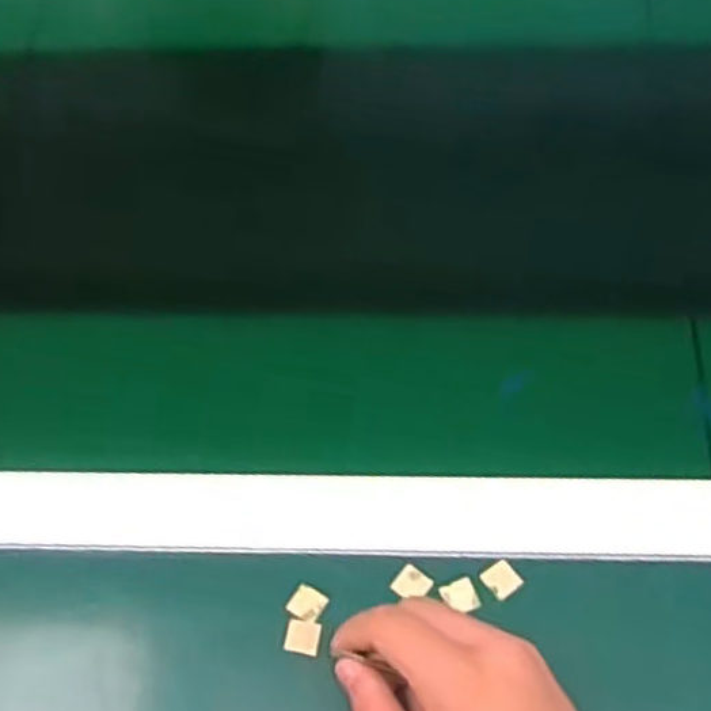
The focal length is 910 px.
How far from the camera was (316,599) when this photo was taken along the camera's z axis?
42.9 centimetres

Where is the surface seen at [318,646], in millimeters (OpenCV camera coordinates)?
(-18, 140, 416)

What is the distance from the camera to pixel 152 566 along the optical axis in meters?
0.444

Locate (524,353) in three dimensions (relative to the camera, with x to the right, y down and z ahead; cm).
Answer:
(10.0, 0.3, 55.1)

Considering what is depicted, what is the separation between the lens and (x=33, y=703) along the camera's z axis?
0.409 meters

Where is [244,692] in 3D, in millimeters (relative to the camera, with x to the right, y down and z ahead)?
(-52, 161, 409)

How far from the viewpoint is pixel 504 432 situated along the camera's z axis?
1.818 ft

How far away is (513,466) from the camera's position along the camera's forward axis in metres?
0.554

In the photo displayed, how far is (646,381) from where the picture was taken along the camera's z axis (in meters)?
0.525

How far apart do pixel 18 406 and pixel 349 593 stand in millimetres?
222

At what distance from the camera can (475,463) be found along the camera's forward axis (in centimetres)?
55.9

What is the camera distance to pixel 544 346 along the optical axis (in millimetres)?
547

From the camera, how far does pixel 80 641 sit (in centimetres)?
42.6
